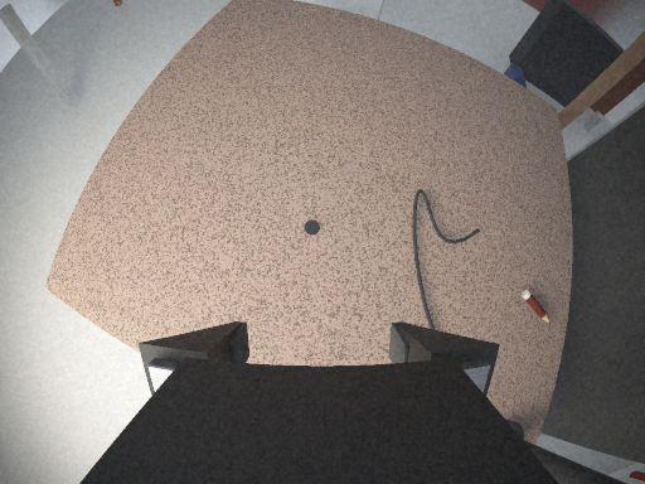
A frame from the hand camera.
### How much distance separates the camera from the coin at x=311, y=227 (metres)?
roughly 0.423 m

### What distance is the marker at x=536, y=305 from the camera at (metres)?
roughly 0.409 m

### Judging from the image, how far is the marker at x=536, y=305 from the spot at x=54, y=145 (metres)?
roughly 2.318 m

### For this image, is the spot at x=507, y=265 less than 0.18 m away from the camera? Return a boolean.
false

### How far apart are the spot at x=23, y=172 and the coin at x=311, y=227 in real space, point to point (metres)?
roughly 2.117 m

